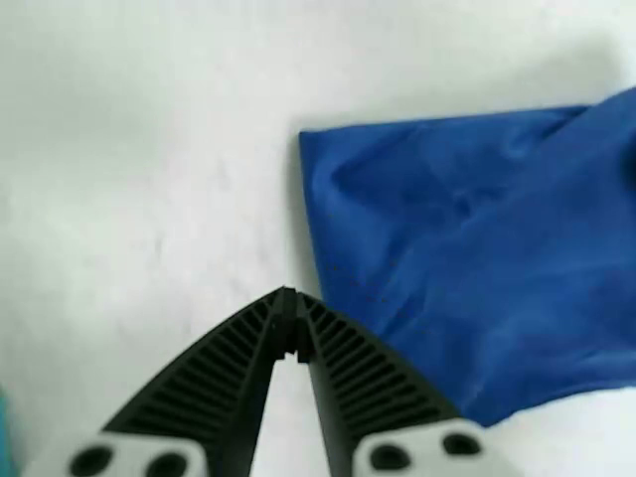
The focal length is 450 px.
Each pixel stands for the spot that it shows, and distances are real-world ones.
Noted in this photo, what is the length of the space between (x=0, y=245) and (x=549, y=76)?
0.248 m

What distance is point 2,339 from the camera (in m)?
0.216

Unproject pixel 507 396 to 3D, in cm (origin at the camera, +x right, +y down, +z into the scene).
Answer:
(9.4, 7.8, 22.3)

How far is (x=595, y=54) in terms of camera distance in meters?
0.182

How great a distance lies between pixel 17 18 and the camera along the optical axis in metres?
0.174

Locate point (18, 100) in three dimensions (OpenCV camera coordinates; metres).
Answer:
(-0.123, -0.056, 0.184)

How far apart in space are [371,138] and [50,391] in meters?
0.199

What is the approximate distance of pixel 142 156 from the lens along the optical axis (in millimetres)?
191

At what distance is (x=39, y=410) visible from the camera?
0.228 meters

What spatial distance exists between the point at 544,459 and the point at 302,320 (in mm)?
206

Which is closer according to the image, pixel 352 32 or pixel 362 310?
pixel 352 32

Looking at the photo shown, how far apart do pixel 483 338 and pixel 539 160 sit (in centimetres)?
8.6

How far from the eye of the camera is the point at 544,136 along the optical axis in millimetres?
190

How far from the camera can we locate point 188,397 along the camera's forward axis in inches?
3.49

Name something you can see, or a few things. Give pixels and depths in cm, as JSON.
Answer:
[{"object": "blue shirt", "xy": [477, 259], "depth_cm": 20.7}]

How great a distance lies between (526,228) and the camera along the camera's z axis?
202 millimetres

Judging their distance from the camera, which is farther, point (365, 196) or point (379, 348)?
point (365, 196)

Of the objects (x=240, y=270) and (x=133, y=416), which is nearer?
(x=133, y=416)
